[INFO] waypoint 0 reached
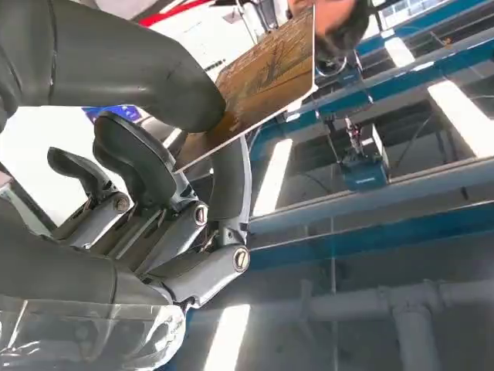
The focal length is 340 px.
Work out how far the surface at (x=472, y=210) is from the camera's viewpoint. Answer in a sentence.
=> It's 1.99 m away.
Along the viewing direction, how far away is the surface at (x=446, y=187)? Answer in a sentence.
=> It's roughly 2.27 m from the lens.
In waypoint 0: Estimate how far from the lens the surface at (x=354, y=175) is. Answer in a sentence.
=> I'd say 2.23 m.
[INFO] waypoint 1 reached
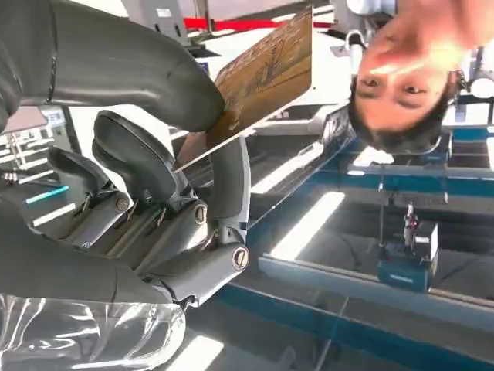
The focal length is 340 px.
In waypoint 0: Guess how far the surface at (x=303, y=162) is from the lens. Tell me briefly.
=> Around 3.66 m.
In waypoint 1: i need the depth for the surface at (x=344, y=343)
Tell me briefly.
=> Approximately 1.99 m.
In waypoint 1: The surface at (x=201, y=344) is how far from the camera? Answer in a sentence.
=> I'd say 1.93 m.
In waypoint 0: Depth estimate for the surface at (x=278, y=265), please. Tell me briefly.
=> About 2.40 m.
